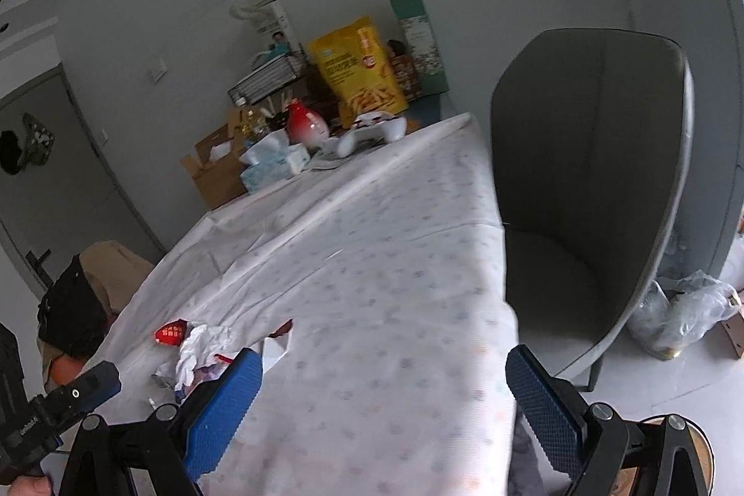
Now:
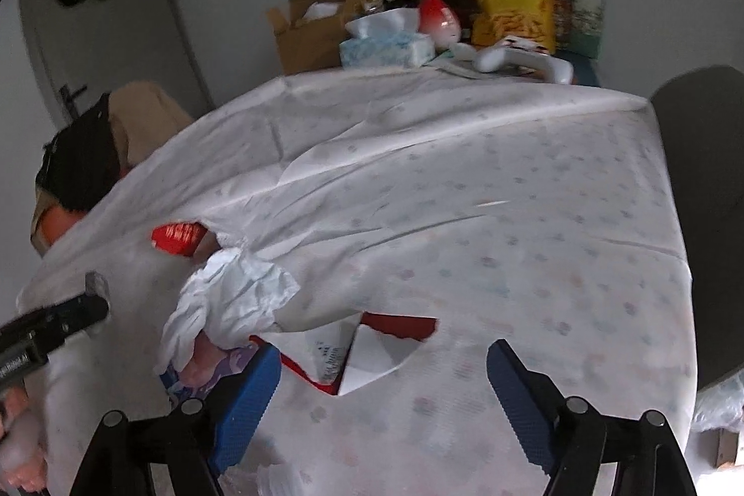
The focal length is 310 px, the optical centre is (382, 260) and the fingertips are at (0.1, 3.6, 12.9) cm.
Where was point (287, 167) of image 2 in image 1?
[223, 278]
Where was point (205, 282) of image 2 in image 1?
[192, 343]
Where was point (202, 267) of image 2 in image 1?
[188, 338]
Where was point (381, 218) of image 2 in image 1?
[276, 287]
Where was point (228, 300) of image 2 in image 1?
[203, 346]
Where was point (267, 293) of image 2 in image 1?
[222, 339]
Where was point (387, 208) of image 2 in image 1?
[278, 281]
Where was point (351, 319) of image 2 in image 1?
[264, 338]
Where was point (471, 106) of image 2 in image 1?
[325, 194]
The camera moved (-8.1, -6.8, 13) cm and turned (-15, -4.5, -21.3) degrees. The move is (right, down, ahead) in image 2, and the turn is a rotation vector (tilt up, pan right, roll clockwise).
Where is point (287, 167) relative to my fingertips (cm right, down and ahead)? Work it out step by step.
Same point in image 1: (223, 278)
Lens distortion: noticeable, but triangulation still works here
Corrected for the turn = (223, 278) rotated by (15, 4.5, 21.3) degrees = (266, 143)
Parallax in y = 143 - 167 = -24 px
Pixels from centre = 143 - 260 = -117 px
Depth = (focal length · move down - pixels from centre · move ahead) / parallax = (310 · (-6.8) - (-117) · 13) / (-24) = (-2108 - (-1521)) / (-24) = -587 / (-24) = 24.5 cm
Right of the camera ≈ -8.1 cm
Down from the camera ≈ -7.9 cm
From the fingertips = (right, down, depth) - fingertips = (-8.1, -7.9, 24.5) - (0.1, 3.6, 12.9) = (-8.2, -11.5, 11.6) cm
Between the fingers? no
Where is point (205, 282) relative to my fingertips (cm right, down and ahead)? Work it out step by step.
Same point in image 1: (192, 343)
Lens distortion: noticeable, but triangulation still works here
Corrected for the turn = (192, 343) rotated by (15, 4.5, 21.3) degrees = (223, 194)
Parallax in y = 194 - 282 = -88 px
Pixels from centre = 194 - 260 = -66 px
Depth = (focal length · move down - pixels from centre · move ahead) / parallax = (310 · (-6.8) - (-66) · 13) / (-88) = (-2108 - (-858)) / (-88) = -1250 / (-88) = 14.2 cm
Right of the camera ≈ -9.2 cm
Down from the camera ≈ 1.1 cm
From the fingertips = (right, down, depth) - fingertips = (-9.2, 1.1, 14.2) - (0.1, 3.6, 12.9) = (-9.3, -2.5, 1.3) cm
Between the fingers? no
